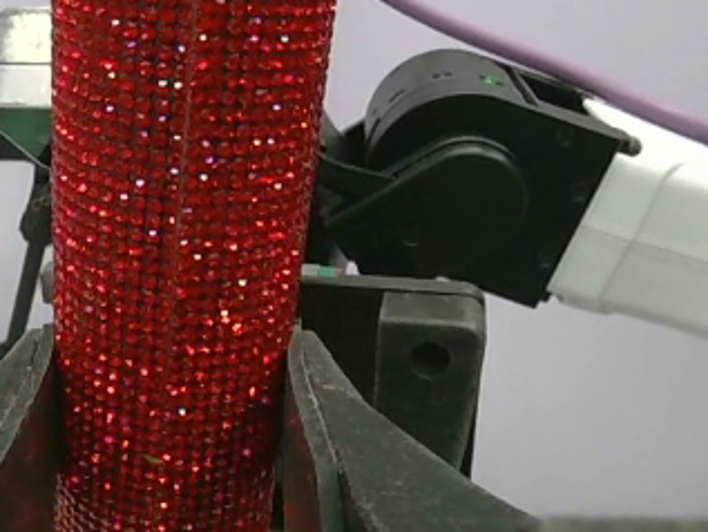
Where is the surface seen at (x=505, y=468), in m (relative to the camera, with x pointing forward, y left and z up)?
(0.718, -0.116, -0.159)

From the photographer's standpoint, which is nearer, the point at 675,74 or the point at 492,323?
the point at 675,74

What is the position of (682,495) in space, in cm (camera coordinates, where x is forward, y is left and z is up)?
(70.2, -24.2, -17.1)

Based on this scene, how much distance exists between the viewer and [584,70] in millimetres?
589

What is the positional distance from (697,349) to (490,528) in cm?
62.8

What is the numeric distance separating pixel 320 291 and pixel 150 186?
3.41 inches

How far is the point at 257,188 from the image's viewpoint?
0.113m

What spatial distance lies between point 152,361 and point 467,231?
148 millimetres

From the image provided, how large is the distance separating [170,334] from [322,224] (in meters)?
0.153

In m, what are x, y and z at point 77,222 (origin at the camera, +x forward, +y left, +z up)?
(0.114, 0.037, 0.006)

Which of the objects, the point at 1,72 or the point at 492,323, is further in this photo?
the point at 492,323

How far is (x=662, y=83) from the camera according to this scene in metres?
0.585

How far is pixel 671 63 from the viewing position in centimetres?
58.0

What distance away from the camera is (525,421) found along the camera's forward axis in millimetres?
700

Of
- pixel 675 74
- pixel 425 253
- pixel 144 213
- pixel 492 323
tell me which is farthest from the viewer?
pixel 492 323

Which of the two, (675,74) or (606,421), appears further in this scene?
(606,421)

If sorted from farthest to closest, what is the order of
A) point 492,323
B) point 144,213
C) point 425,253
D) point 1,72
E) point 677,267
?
point 492,323
point 677,267
point 425,253
point 1,72
point 144,213

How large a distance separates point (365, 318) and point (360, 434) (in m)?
0.093

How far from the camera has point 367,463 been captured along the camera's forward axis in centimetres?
9.1

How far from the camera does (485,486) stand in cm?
72.6

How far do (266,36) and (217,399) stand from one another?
0.164 ft

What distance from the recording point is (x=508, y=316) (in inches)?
26.41

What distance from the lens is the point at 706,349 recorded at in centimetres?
65.7
